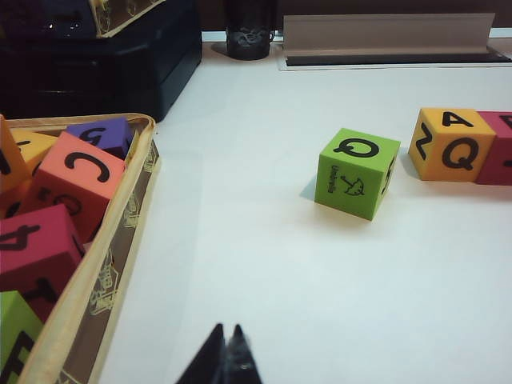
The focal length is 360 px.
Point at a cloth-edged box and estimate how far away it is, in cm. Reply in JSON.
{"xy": [119, 232], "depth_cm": 24.6}
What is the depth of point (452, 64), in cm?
58.9
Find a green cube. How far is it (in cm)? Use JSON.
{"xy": [356, 173], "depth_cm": 27.9}
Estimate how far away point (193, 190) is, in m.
0.334
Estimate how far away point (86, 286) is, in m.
0.192
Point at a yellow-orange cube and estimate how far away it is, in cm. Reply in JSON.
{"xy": [453, 144], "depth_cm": 31.8}
